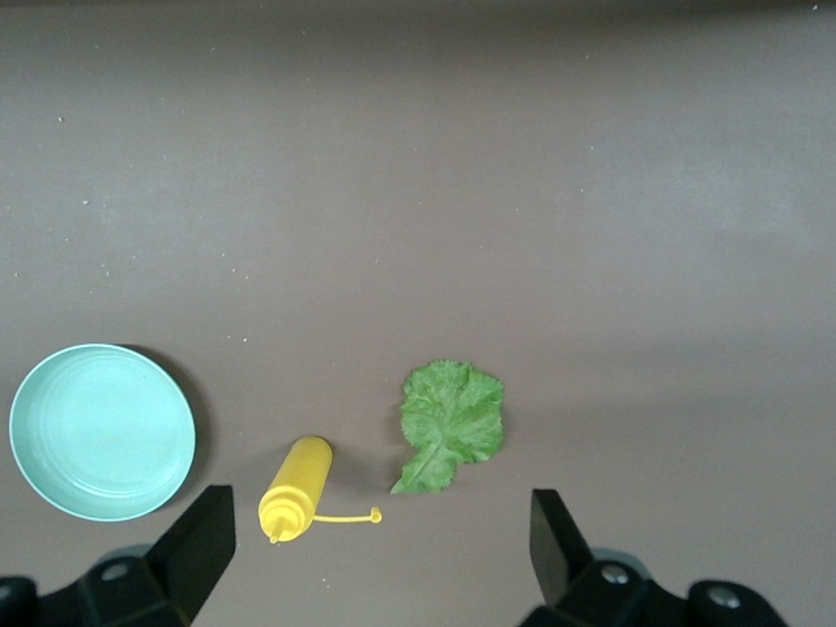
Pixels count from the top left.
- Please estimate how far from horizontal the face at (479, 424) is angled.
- 6°
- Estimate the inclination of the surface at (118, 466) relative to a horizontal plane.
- 1°
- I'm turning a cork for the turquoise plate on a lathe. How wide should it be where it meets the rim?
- 7.5 inches
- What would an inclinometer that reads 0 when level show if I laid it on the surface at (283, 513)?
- 27°
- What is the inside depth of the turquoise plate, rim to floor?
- 0.7 inches
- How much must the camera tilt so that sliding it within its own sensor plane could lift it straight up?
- 84°
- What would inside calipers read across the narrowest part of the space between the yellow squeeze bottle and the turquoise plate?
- 4.5 inches
